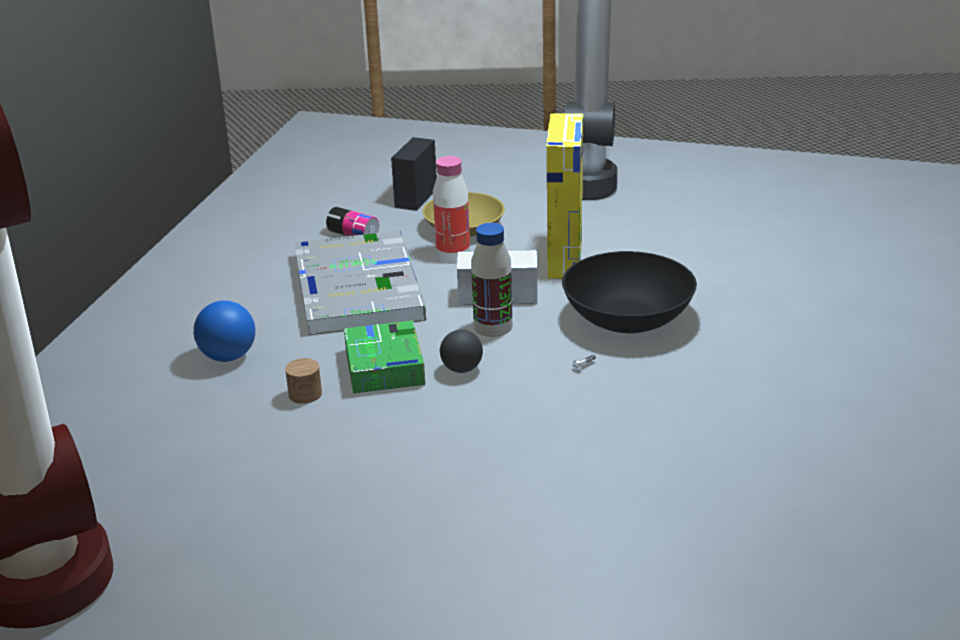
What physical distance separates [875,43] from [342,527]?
12.188ft

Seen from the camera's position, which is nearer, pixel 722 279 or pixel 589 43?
pixel 722 279

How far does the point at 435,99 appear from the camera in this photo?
442.6 centimetres

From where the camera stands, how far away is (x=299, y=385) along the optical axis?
136.6cm

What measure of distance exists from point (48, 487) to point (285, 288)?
56.3 centimetres

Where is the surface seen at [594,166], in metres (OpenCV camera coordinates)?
(0.152, -0.204, 1.765)

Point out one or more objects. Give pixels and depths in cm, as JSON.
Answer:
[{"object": "box", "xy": [414, 173], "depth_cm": 173.6}, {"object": "ball", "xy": [461, 351], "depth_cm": 139.0}]

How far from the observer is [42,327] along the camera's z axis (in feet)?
5.653

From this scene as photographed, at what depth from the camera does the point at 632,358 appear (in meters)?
1.433

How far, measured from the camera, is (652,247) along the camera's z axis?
1.653m

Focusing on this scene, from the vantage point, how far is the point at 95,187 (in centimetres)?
180.5

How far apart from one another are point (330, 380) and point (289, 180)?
52.9 centimetres

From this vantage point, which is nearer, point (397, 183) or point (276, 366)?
point (276, 366)

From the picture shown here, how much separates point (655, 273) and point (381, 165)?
524 mm

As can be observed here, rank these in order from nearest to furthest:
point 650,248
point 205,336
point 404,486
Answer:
point 404,486, point 205,336, point 650,248

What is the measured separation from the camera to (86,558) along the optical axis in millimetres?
1123

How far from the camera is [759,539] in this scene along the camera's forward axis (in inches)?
46.05

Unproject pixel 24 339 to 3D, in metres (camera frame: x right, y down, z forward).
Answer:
(-0.345, 0.015, 1.007)
